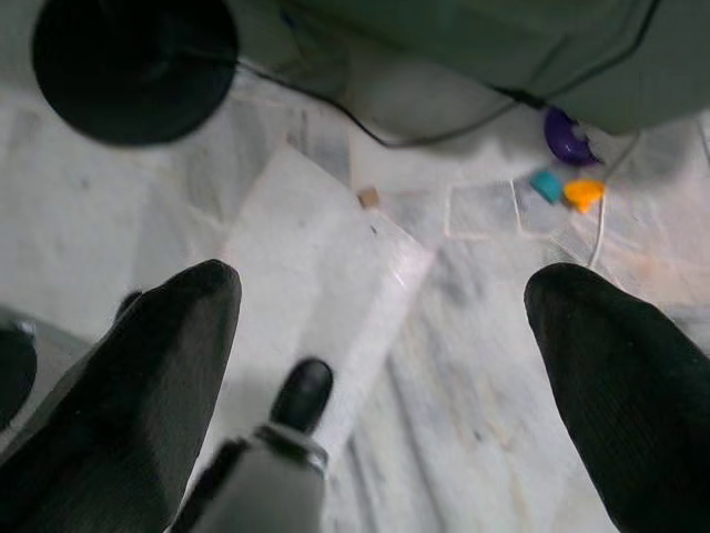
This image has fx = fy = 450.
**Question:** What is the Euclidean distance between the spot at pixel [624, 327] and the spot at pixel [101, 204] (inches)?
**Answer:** 29.3

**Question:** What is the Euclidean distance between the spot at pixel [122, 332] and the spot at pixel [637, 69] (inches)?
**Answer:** 21.2

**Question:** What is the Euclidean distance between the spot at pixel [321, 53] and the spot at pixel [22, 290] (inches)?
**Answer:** 22.6

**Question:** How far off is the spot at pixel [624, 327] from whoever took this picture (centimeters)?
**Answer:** 7.0

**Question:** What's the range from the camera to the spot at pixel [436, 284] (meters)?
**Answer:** 0.682

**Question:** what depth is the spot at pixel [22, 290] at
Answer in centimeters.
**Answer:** 65.9

